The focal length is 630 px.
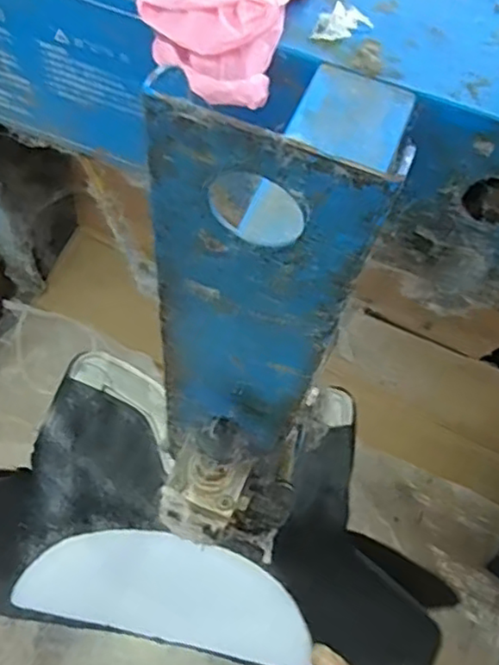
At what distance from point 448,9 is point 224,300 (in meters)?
0.277

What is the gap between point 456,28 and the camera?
1.182ft

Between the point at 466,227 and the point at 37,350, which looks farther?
the point at 37,350

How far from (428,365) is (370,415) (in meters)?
0.106

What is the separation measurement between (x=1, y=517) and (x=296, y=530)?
215 millimetres

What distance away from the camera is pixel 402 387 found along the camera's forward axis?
709 mm

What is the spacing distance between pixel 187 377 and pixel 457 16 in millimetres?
267

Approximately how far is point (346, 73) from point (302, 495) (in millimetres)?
283

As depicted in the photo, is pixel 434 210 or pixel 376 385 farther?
pixel 376 385

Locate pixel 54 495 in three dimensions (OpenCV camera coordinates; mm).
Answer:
(-146, 122, 464)

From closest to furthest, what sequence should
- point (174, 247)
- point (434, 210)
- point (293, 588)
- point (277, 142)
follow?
point (277, 142) < point (174, 247) < point (434, 210) < point (293, 588)

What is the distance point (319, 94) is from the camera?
1.091ft

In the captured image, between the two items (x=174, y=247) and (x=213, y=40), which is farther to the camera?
(x=213, y=40)

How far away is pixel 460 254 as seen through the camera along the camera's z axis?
0.398 metres

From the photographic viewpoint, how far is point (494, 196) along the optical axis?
1.242 ft

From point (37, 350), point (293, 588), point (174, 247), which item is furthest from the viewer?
point (37, 350)

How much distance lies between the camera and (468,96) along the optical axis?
337mm

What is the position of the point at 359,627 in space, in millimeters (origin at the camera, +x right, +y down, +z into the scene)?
(71, 190, 405)

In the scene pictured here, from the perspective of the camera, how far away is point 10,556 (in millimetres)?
441

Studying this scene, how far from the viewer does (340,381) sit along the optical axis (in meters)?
0.731

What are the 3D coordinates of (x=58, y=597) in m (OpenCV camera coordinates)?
(-0.137, 0.190, 0.444)

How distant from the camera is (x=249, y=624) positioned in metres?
0.445

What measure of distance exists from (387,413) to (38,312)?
420 millimetres
